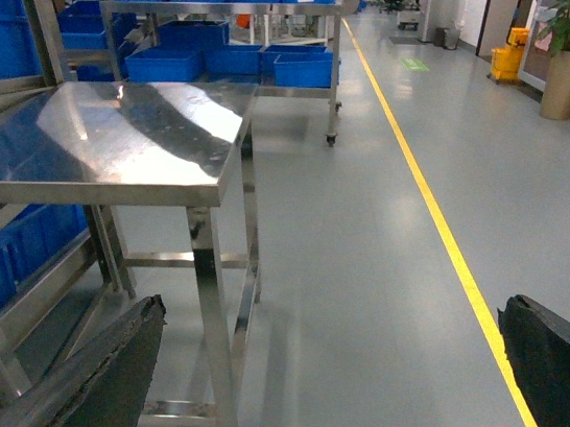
Compared with the point at (x=235, y=396), the point at (x=472, y=295) is farther from the lens by 60.2 cm.
Along the camera's viewing axis, the point at (x=109, y=372) is 7.4 cm out.
The point at (x=288, y=330) appears at a camera distance of 140.7 cm.
Checking the point at (x=198, y=194) against the point at (x=32, y=274), the farther from the camera turns out to be the point at (x=32, y=274).
In the real scene, the point at (x=288, y=330) and the point at (x=58, y=89) are separated by 98.9 cm, point to point.
In this image, the depth of the point at (x=58, y=89) is roughly 110.6 cm.
A straight line from the point at (x=198, y=194) to the point at (x=32, y=274) would be 88.5 cm long.
